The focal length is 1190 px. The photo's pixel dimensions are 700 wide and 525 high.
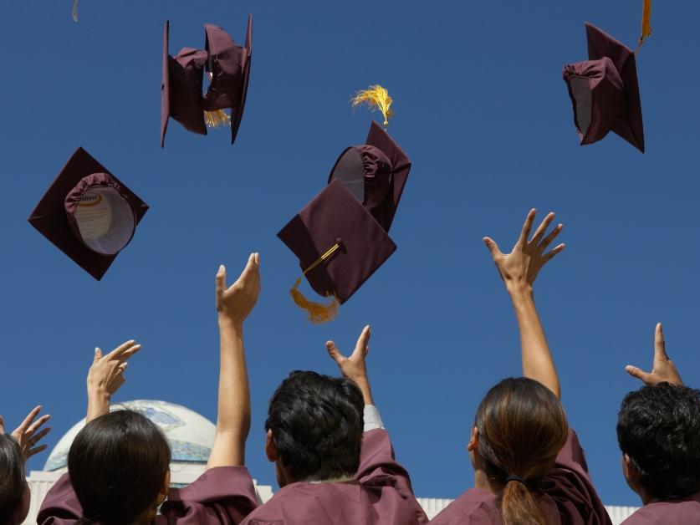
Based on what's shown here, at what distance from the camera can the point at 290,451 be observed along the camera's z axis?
3.58 metres

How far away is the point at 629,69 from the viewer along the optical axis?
283 inches

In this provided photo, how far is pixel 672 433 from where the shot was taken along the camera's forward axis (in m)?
3.60

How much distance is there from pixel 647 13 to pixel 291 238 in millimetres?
2326

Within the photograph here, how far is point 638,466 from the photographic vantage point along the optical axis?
3680 millimetres

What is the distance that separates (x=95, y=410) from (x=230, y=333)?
0.62m

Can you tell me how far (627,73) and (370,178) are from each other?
1689 mm

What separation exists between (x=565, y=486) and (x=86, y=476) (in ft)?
4.87

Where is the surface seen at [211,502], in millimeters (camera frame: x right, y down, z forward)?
(-433, 751, 3696)

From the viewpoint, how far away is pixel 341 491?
3.50 meters

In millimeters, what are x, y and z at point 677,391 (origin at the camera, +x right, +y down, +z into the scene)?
(1000, 395, 3673)

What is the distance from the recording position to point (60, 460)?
25.5 m

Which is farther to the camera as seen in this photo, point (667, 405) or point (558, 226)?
point (558, 226)

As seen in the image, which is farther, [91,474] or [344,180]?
[344,180]

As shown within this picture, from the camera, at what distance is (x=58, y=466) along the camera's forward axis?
995 inches

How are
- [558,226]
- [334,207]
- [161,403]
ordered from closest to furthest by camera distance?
[558,226]
[334,207]
[161,403]

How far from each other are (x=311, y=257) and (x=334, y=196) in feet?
1.12

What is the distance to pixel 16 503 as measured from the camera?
11.3ft

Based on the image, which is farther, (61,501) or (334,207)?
(334,207)

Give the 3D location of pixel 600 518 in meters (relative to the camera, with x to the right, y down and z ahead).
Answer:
(0.79, 0.81, 3.79)

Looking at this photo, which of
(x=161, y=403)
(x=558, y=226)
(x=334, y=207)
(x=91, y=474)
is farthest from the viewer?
(x=161, y=403)

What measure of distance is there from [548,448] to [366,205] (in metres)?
3.54

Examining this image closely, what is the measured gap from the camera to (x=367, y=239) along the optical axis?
19.8ft
